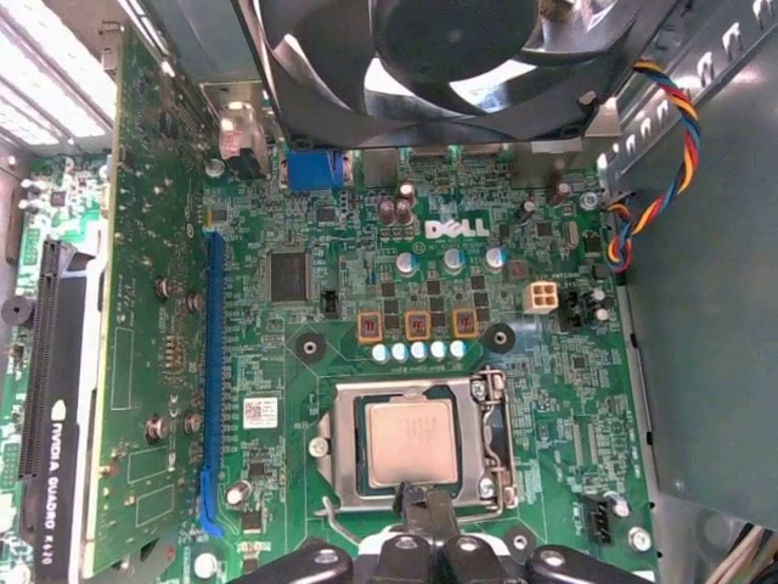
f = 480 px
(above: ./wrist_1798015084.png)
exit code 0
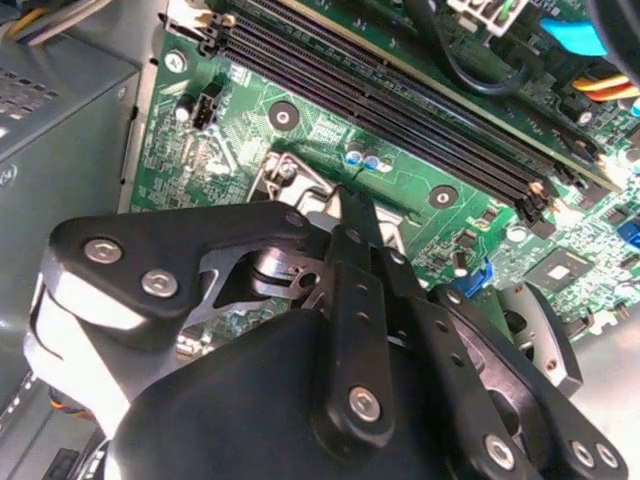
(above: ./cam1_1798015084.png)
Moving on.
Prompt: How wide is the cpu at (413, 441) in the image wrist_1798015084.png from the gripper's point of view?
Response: 0.032 m

